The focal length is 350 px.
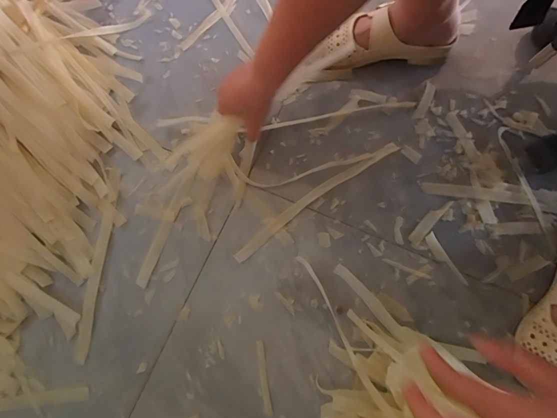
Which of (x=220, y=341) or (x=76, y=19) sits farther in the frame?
(x=76, y=19)

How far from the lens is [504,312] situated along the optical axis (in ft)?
1.57

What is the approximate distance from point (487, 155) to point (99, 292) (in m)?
0.62

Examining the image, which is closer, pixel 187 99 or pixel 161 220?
pixel 161 220

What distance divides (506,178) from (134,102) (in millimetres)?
600

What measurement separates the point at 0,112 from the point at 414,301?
68.8cm

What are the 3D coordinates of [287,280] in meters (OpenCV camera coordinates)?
(0.013, 0.104, 0.513)

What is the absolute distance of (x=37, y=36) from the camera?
0.59 m

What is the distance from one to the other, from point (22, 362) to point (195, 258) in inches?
10.93

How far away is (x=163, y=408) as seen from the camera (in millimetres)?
475

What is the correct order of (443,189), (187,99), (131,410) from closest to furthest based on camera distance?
(131,410)
(443,189)
(187,99)

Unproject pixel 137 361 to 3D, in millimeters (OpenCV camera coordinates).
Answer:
(-197, 213, 494)

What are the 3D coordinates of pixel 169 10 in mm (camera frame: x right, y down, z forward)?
(-200, -365, 647)

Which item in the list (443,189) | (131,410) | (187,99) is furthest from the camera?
(187,99)

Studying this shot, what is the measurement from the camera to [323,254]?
0.52 meters

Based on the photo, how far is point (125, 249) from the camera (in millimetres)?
532

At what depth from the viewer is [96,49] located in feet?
2.05

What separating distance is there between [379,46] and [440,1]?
10.3cm

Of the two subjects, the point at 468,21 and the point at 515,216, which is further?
the point at 468,21

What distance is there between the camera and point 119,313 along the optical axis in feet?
1.67

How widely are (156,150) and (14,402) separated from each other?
0.40 m

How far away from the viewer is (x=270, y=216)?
536 millimetres

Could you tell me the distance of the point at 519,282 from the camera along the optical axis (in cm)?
49.6
